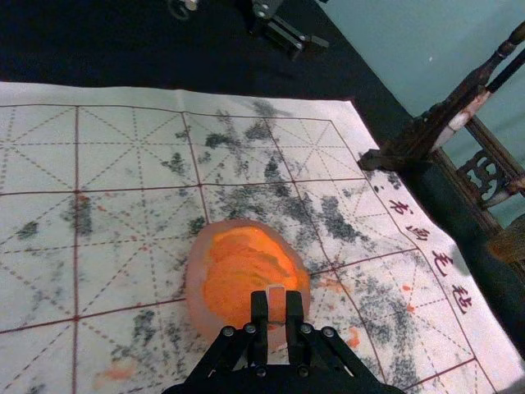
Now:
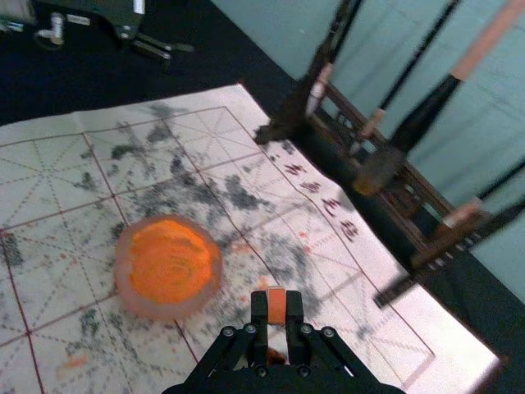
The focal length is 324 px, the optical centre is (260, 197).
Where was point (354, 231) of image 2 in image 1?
[468, 301]
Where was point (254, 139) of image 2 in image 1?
[358, 162]
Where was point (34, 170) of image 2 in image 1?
[126, 137]
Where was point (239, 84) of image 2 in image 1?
[349, 102]
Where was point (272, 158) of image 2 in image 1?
[376, 189]
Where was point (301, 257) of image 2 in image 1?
[402, 316]
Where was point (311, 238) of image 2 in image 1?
[416, 296]
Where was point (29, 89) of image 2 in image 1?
[141, 58]
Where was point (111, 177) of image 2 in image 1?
[202, 165]
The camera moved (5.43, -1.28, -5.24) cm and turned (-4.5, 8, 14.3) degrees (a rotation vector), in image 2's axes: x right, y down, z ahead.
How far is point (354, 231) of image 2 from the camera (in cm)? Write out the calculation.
Match in image 1: (468, 301)
Lens distortion: small
Without the rotation = (468, 301) rotated by (4.5, -8, -14.3) degrees = (421, 223)
Parallax in x = 421 − 354 = 67 px
Pixels from centre = 421 − 260 = 161 px
Depth = (focal length × move right − pixels from centre × move ahead) ÷ parallax = (324 × 5.43 − 161 × (-5.24)) ÷ 67 = (1759.32 − (-843.64)) ÷ 67 = 2602.96 ÷ 67 = 38.9 cm
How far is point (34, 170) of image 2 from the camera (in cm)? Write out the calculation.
Match in image 1: (126, 137)
Lens distortion: small
Without the rotation = (126, 137) rotated by (4.5, -8, -14.3) degrees = (52, 149)
Parallax in y = 149 − 170 = -21 px
Pixels from centre = 149 − 197 = -48 px
Depth = (focal length × move down − pixels from centre × move ahead) ÷ parallax = (324 × (-1.28) − (-48) × (-5.24)) ÷ (-21) = (-414.72 − 251.52) ÷ (-21) = -666.24 ÷ (-21) = 31.7 cm
